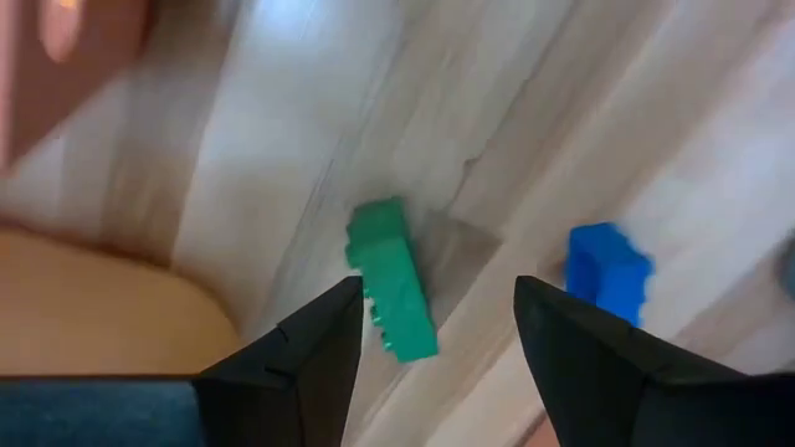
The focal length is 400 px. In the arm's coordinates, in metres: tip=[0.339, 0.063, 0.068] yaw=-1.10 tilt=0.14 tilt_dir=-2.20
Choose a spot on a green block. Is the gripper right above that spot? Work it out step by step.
Green block: at (390, 296)
Going straight down, the gripper lands at: (416, 203)
Gap right in the image ≈ -0.012 m
Gap up in the image ≈ -0.025 m
Image right, in the arm's axes = (cos(yaw), sin(yaw)) = (cos(-1.10), sin(-1.10)) = (0.454, -0.891)
Image up, in the arm's axes = (-sin(yaw), cos(yaw)) = (0.891, 0.454)
Move = gap right · image right + gap up · image up = -0.012 · (0.454, -0.891) + (-0.025) · (0.891, 0.454) = (-0.028, -0.001) m
New position = tip + move = (0.339, 0.063) + (-0.028, -0.001) = (0.311, 0.062) m
Distance to move = √((-0.028)² + (-0.001)²) = 0.028 m
Lined up (within 0.02 m)? 0.028 ≥ 0.02, so no
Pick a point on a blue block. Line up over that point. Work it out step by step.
Blue block: at (606, 270)
Going straight down, the gripper lands at: (416, 203)
Gap right in the image ≈ 0.071 m
Gap up in the image ≈ -0.018 m
Image right, in the arm's axes = (cos(yaw), sin(yaw)) = (cos(-1.10), sin(-1.10)) = (0.454, -0.891)
Image up, in the arm's axes = (-sin(yaw), cos(yaw)) = (0.891, 0.454)
Move = gap right · image right + gap up · image up = 0.071 · (0.454, -0.891) + (-0.018) · (0.891, 0.454) = (0.016, -0.071) m
New position = tip + move = (0.339, 0.063) + (0.016, -0.071) = (0.355, -0.008) m
Distance to move = √(0.016² + (-0.071)²) = 0.073 m
Lined up before the move (within 0.02 m)? 0.073 ≥ 0.02, so no
